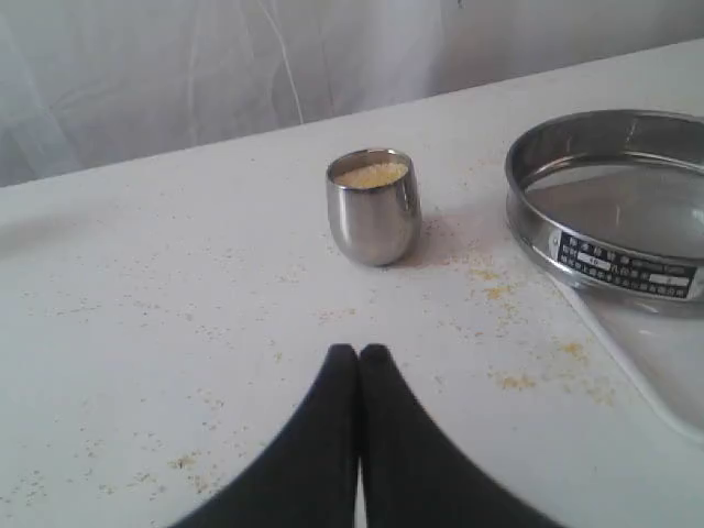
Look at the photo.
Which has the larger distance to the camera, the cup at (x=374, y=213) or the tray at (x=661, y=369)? the cup
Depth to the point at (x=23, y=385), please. 0.369 m
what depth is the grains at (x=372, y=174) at 0.418 m
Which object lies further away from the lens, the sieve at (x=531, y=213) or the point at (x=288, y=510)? the sieve at (x=531, y=213)
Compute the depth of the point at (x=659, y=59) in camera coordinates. 0.719 m
